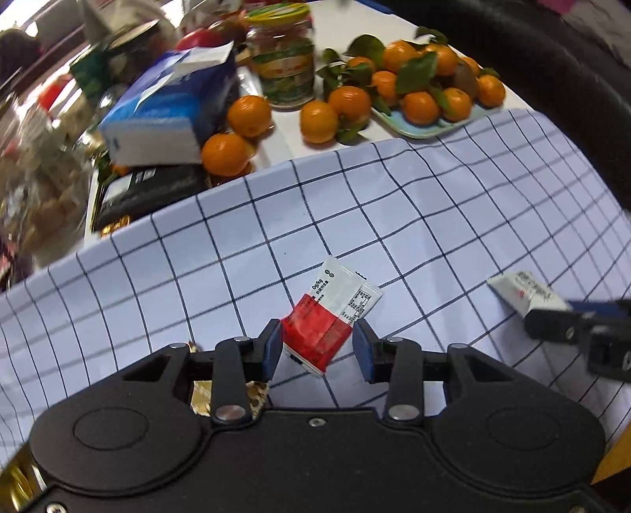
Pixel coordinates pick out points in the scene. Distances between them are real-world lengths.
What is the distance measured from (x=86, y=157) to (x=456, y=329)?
0.433 metres

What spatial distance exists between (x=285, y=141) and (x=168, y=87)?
0.125m

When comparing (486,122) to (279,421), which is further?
(486,122)

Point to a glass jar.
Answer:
[286, 59]

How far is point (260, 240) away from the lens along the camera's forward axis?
234mm

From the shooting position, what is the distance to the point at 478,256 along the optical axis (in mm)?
217

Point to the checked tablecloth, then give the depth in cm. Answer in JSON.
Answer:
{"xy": [434, 205], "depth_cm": 23.8}

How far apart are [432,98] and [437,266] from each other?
0.179m

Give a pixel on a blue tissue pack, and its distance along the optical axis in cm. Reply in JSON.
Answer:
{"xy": [166, 115], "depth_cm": 19.9}

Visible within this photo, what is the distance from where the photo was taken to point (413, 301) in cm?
20.6

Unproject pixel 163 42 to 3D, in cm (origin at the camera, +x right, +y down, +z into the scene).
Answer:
(-21.1, -29.1, 27.8)

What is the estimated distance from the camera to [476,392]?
6.2 cm

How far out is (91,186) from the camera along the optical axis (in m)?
0.265

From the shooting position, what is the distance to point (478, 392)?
0.201 feet

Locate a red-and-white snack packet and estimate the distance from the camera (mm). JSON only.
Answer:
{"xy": [333, 316], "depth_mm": 196}

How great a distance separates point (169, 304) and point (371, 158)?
0.216 meters

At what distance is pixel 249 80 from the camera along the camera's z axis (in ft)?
1.049

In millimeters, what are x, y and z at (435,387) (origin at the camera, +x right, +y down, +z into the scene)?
(79, 87, 174)

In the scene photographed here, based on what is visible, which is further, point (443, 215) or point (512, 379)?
point (443, 215)

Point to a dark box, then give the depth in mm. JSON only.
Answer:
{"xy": [150, 190], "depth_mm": 239}

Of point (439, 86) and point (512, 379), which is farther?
point (439, 86)

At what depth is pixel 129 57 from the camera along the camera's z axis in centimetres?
25.7
